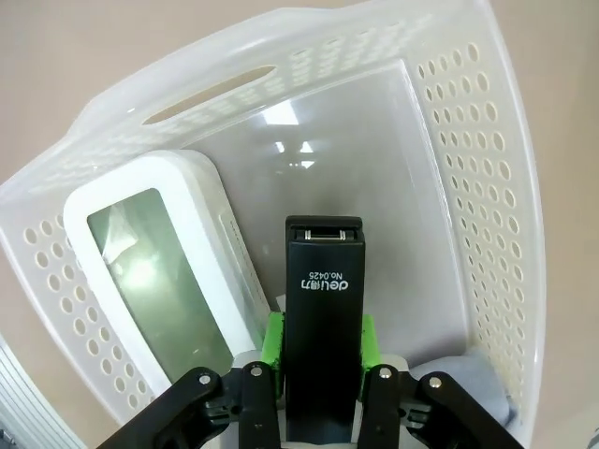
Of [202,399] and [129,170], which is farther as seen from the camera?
[129,170]

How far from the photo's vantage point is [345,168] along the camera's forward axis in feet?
0.63

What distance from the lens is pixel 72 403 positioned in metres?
0.24

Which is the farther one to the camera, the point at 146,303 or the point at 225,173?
the point at 225,173

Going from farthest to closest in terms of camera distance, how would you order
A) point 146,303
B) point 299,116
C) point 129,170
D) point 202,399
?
point 299,116, point 146,303, point 129,170, point 202,399

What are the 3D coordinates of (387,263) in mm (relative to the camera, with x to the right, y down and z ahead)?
(55, 21, 209)

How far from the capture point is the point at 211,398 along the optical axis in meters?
0.10

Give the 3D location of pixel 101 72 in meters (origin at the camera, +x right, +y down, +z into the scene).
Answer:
(-0.124, -0.099, 0.170)

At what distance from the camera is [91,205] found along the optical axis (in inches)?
5.52

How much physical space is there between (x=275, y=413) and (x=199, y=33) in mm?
192

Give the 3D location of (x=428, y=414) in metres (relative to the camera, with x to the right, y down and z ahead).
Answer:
(0.041, 0.059, 0.092)

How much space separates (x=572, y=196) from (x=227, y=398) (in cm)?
26.5

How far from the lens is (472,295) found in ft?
0.66

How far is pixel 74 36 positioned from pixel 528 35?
0.30 metres

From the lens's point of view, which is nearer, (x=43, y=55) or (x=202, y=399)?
(x=202, y=399)

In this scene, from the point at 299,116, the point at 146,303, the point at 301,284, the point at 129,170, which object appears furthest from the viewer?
the point at 299,116

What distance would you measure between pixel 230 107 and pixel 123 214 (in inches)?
3.05

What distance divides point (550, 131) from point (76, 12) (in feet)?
1.10

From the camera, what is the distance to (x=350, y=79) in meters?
0.18

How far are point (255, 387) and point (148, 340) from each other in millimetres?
95

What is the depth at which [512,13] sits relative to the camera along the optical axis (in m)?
0.16

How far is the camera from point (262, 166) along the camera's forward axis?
190 millimetres

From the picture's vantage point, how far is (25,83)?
0.548 ft
